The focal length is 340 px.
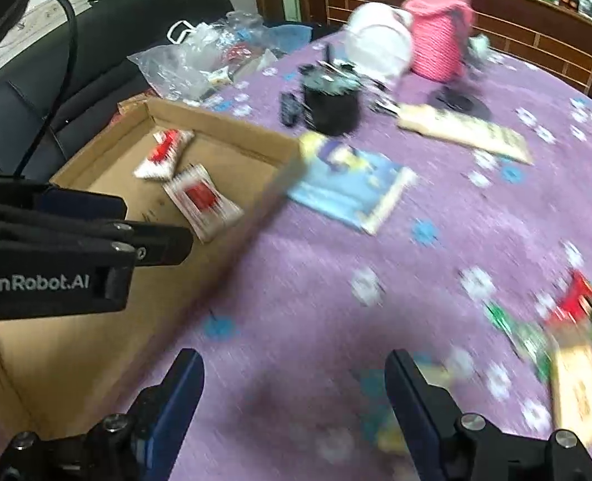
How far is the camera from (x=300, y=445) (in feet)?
0.534

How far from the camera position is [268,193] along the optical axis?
23.2 centimetres

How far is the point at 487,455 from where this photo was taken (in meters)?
0.057

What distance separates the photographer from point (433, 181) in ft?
0.887

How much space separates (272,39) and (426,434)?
46.03 inches

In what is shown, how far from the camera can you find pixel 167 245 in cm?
13.0

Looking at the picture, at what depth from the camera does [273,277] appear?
0.230 meters

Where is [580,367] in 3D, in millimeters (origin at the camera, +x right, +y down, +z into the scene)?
(174, 73, 144)

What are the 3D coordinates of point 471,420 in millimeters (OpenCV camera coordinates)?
(45, 45, 70)

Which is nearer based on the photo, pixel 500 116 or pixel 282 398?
pixel 282 398

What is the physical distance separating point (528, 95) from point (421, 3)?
184mm

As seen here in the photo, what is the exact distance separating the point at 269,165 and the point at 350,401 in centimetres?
19.5

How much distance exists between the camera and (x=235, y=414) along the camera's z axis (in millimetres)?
177

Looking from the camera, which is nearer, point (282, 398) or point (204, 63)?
point (282, 398)

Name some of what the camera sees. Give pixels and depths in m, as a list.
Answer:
- pale packet (391,439): 0.158 m

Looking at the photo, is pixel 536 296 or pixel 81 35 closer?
pixel 536 296

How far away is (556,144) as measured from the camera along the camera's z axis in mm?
292

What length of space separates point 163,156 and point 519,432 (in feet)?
1.106
